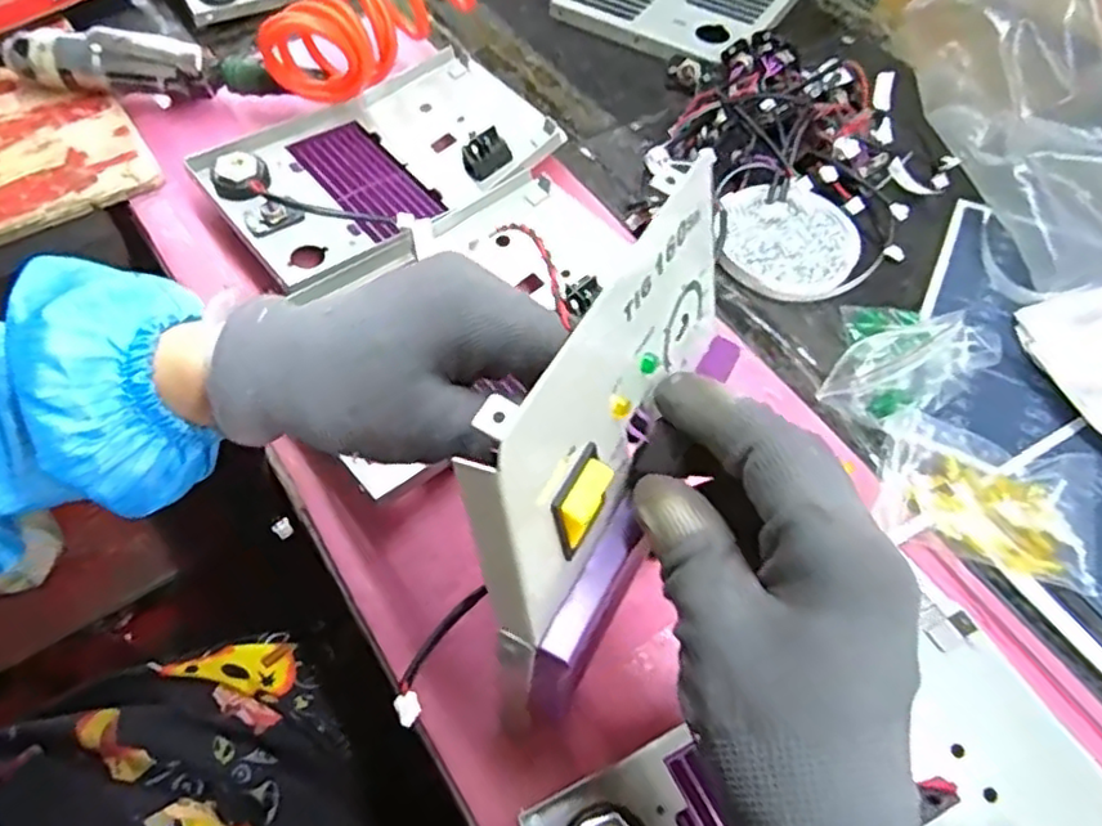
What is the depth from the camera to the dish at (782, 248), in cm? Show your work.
Edges: (721, 245), (862, 245)
True span parallel to the image plane ≈ 9.7 cm
Span in the image = 862 − 721 = 141 px
Focal length ≈ 770 px
Depth = focal length × true span ÷ span in the image = 770 × 9.7 ÷ 141 = 53.0 cm
